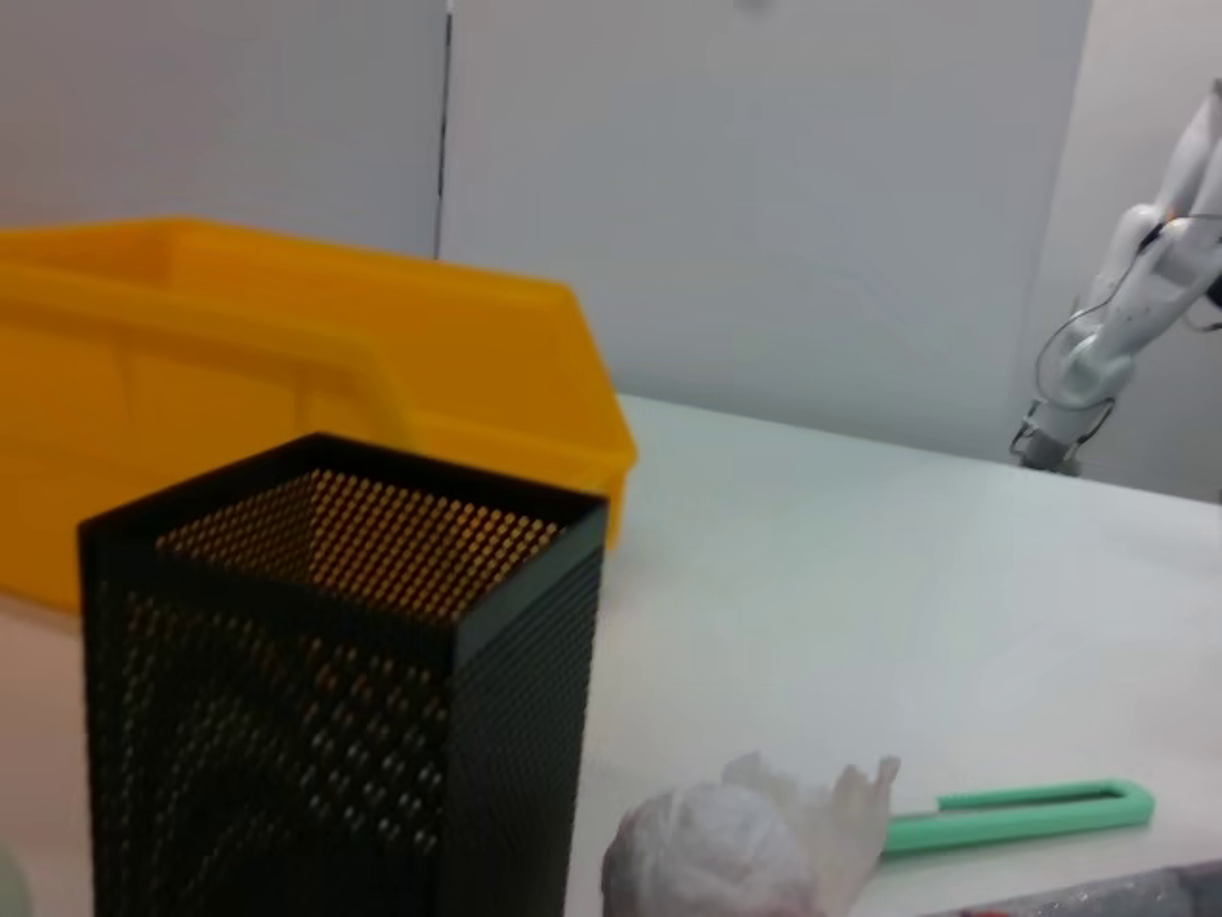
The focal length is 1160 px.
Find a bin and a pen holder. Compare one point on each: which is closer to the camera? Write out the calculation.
Bin: pixel (289, 383), depth ≈ 32.9 cm
Pen holder: pixel (342, 709), depth ≈ 18.6 cm
Compare the depths: 18.6 < 32.9
Answer: pen holder
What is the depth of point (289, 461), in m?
0.252
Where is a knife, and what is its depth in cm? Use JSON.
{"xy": [1022, 814], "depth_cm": 33.1}
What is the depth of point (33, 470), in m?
0.381
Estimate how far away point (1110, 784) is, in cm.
35.4
